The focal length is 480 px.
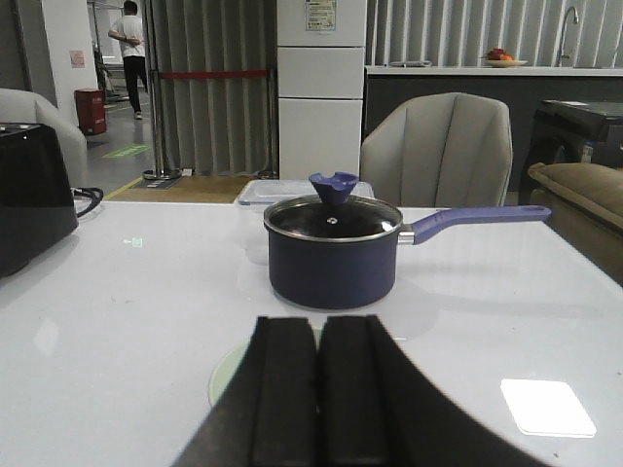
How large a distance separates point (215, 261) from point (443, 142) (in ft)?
3.67

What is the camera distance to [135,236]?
0.77 meters

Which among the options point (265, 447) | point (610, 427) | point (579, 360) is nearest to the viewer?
point (265, 447)

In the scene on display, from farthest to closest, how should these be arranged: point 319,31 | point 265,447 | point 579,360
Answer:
1. point 319,31
2. point 579,360
3. point 265,447

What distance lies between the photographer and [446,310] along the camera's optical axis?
1.848ft

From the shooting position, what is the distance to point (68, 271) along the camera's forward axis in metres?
0.65

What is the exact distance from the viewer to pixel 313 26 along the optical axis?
3.13 meters

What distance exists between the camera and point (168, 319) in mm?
540

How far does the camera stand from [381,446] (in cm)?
7.9

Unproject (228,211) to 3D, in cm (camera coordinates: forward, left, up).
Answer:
(89.9, 15.0, 2.0)

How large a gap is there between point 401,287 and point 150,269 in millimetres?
343

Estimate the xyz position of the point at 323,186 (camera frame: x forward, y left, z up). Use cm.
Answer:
(56.6, -1.8, 4.3)

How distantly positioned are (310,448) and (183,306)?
0.52 metres

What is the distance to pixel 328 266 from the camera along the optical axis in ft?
1.75

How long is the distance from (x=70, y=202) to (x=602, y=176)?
1.38 meters

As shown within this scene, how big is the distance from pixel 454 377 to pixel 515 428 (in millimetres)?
70

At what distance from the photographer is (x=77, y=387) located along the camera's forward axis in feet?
1.41

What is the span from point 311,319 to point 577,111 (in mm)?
1765

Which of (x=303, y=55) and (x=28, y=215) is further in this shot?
(x=303, y=55)

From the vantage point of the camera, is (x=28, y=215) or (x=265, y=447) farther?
(x=28, y=215)

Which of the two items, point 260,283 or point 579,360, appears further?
point 260,283

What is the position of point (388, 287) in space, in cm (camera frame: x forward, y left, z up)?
(58.9, -9.9, -8.0)

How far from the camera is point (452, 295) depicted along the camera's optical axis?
600 millimetres
